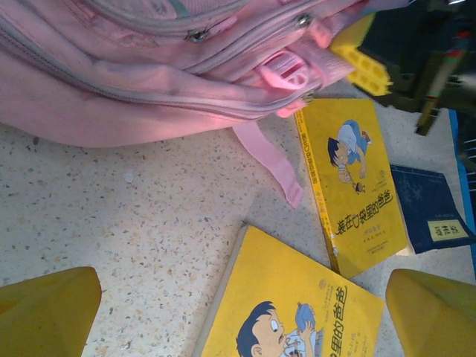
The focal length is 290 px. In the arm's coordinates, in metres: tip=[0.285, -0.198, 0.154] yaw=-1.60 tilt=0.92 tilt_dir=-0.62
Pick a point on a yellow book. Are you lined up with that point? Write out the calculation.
Yellow book: pixel (297, 312)
Going straight down, the gripper lands at: (124, 265)
Error right in the image: about 0.155 m
Error up in the image: about -0.044 m
Image right, in the arm's axes = (cos(yaw), sin(yaw)) = (cos(-1.60), sin(-1.60)) = (-0.029, -1.000)
Image up, in the arm's axes = (-sin(yaw), cos(yaw)) = (1.000, -0.029)
Move = error right * image right + error up * image up = 0.155 * (-0.029, -1.000) + (-0.044) * (1.000, -0.029) = (-0.048, -0.154) m
Target = tip + move = (0.285, -0.198) + (-0.048, -0.154) = (0.237, -0.352) m
Distance to move = sqrt((-0.048)^2 + (-0.154)^2) = 0.161 m
Lined up (within 0.02 m)? 0.161 >= 0.02, so no
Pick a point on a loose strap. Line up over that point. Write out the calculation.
Loose strap: pixel (272, 161)
Going straight down, the gripper lands at: (124, 265)
Error right in the image: about 0.128 m
Error up in the image: about 0.098 m
Image right, in the arm's axes = (cos(yaw), sin(yaw)) = (cos(-1.60), sin(-1.60)) = (-0.029, -1.000)
Image up, in the arm's axes = (-sin(yaw), cos(yaw)) = (1.000, -0.029)
Move = error right * image right + error up * image up = 0.128 * (-0.029, -1.000) + 0.098 * (1.000, -0.029) = (0.094, -0.131) m
Target = tip + move = (0.285, -0.198) + (0.094, -0.131) = (0.379, -0.329) m
Distance to move = sqrt(0.094^2 + (-0.131)^2) = 0.161 m
Lined up to begin with (within 0.02 m)? 0.161 >= 0.02, so no
